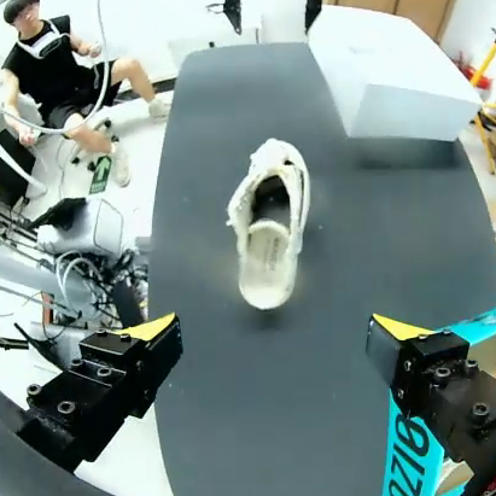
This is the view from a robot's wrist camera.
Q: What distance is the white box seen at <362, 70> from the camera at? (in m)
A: 0.342 meters
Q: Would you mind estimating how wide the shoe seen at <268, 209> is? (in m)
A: 0.095 meters
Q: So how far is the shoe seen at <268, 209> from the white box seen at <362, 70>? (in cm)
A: 28.5 centimeters
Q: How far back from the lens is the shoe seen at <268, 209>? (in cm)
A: 41.4 centimeters
